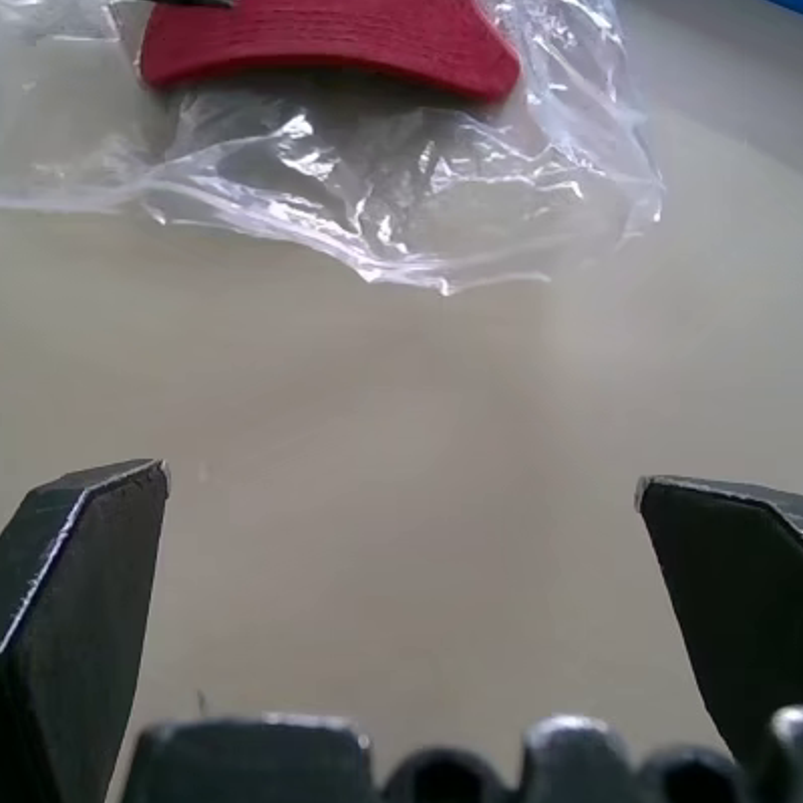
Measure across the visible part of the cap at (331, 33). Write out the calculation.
True size ≈ 12.6 cm
Edges: (147, 25), (505, 41)
Size in pixels = √((505 - 147)² + (41 - 25)²) = 358 px
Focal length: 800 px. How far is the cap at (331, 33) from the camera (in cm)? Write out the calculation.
Depth = focal length · true size / size in pixels = 800 · 12.6 / 358 = 28.2 cm
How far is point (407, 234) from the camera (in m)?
0.230
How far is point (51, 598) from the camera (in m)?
0.065
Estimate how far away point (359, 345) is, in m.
0.201
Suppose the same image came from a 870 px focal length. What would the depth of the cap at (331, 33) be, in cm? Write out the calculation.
Depth = focal length · true size / size in pixels = 870 · 12.6 / 358 = 30.6 cm
